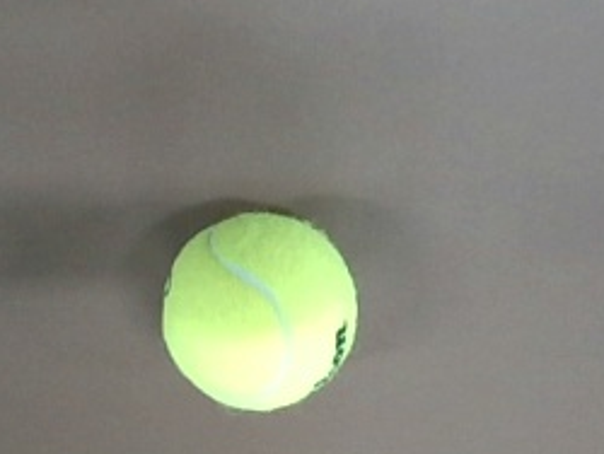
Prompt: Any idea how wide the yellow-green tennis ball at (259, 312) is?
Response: Roughly 6.3 centimetres

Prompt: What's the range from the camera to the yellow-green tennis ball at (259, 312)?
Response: Roughly 29.8 centimetres

